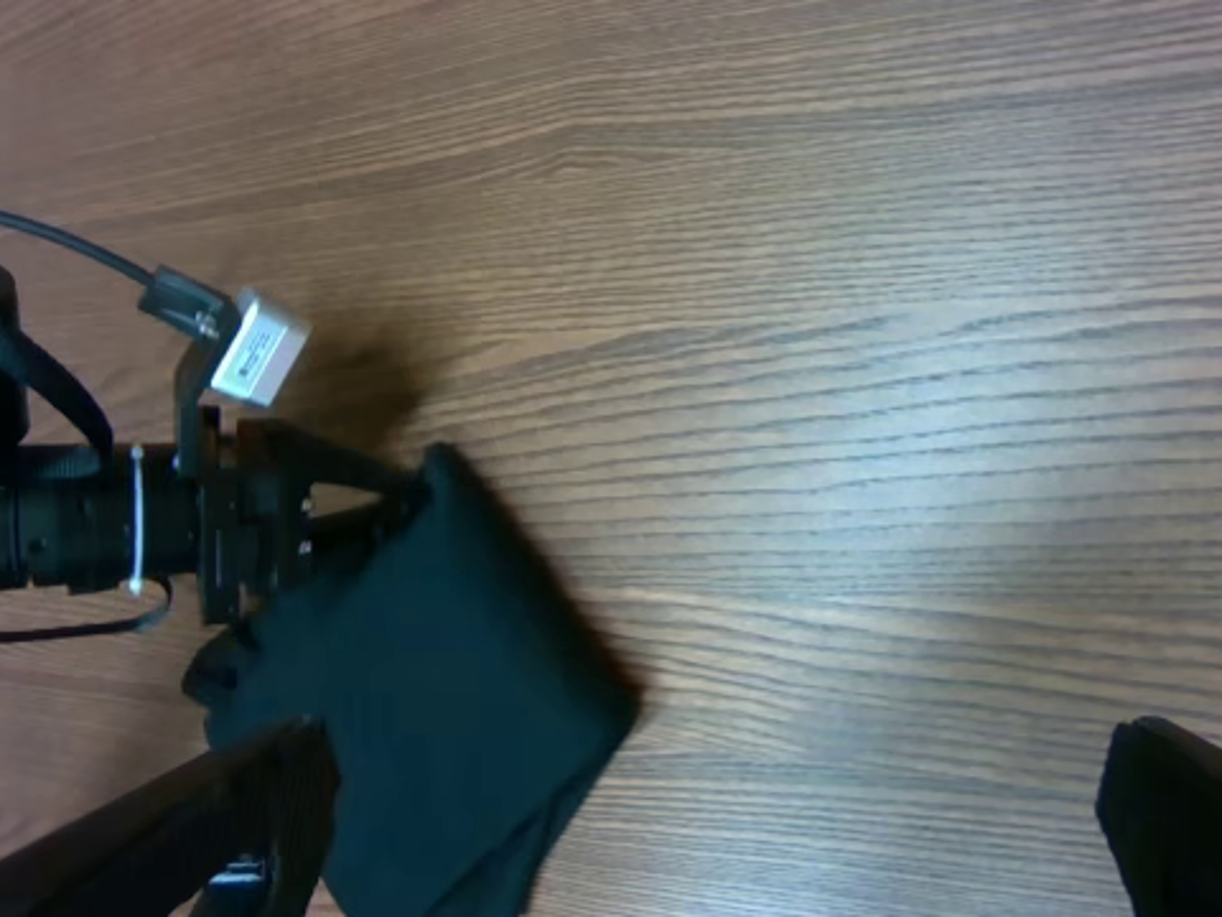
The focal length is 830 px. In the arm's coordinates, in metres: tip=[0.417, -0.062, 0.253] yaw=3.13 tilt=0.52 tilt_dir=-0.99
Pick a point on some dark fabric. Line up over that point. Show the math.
Dark fabric: pixel (428, 648)
Spot straight below the gripper: (912, 541)
Offset right in the image ~ -0.224 m
Offset up in the image ~ -0.059 m
Image right, in the arm's axes = (cos(yaw), sin(yaw)) = (cos(3.13), sin(3.13)) = (-1.000, 0.012)
Image up, in the arm's axes = (-sin(yaw), cos(yaw)) = (-0.012, -1.000)
Move = offset right * image right + offset up * image up = -0.224 * (-1.000, 0.012) + (-0.059) * (-0.012, -1.000) = (0.225, 0.056) m
Target = tip + move = (0.417, -0.062) + (0.225, 0.056) = (0.642, -0.006) m
Length of the move = sqrt(0.225**2 + 0.056**2) = 0.232 m
Lined up already (within 0.02 m)? 0.232 >= 0.02, so no
